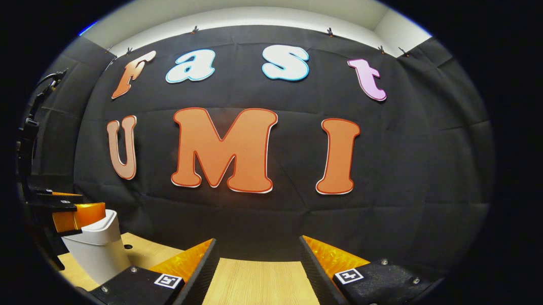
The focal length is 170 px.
camera to point (359, 225) distance pls
Answer in centimeters. 54
Say how far point (359, 225) is from point (335, 155). Answer in centimeters. 35
Point (342, 216) is how far from the camera? Answer in centimeters. 53
Compute the depth of point (278, 255) in camera coordinates. Answer in centimeters. 53
